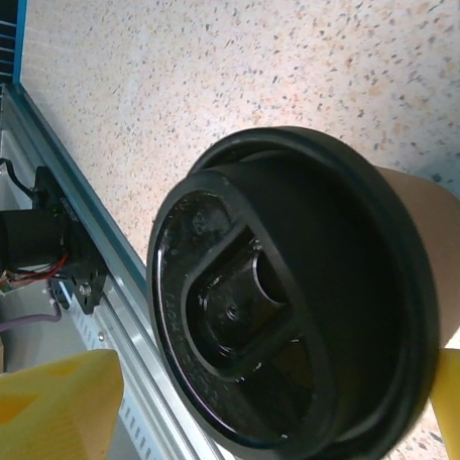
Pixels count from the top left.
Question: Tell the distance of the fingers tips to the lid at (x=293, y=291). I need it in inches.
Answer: 1.1 inches

